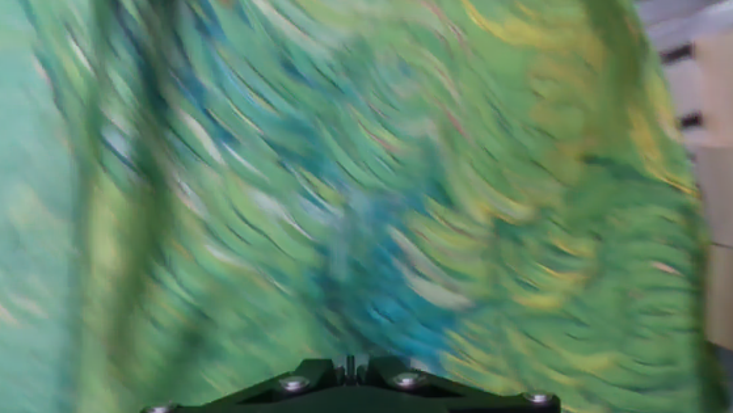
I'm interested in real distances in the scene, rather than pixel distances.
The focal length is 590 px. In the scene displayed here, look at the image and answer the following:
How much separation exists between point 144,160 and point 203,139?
0.03 metres

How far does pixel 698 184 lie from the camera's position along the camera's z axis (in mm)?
347

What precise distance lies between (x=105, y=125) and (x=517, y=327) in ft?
0.80

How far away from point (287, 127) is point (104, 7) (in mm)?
104

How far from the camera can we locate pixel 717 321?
0.35 m

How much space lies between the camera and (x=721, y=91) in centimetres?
32.7

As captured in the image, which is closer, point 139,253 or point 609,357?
point 139,253

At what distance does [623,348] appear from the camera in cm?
35.1

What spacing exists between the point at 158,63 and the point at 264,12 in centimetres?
5.8

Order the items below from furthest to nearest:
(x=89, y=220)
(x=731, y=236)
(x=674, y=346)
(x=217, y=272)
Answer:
1. (x=674, y=346)
2. (x=731, y=236)
3. (x=217, y=272)
4. (x=89, y=220)

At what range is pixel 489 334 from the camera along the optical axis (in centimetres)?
33.8

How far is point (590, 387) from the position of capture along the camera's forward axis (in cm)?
35.1

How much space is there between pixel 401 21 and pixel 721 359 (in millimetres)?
281

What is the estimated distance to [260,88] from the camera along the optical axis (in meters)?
0.30

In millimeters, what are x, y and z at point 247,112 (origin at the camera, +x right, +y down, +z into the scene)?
(-61, -48, 301)

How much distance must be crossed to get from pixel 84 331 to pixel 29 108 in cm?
11.3

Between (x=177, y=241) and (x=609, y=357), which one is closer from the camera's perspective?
(x=177, y=241)

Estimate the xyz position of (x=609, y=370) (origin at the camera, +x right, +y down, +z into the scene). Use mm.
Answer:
(143, 96, 352)

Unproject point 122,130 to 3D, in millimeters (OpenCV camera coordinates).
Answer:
(-116, -36, 282)

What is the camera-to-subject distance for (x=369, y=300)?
324 mm

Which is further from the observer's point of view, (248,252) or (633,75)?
(633,75)

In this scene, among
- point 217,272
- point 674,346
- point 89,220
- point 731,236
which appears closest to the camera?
point 89,220

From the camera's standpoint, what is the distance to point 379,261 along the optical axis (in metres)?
0.32
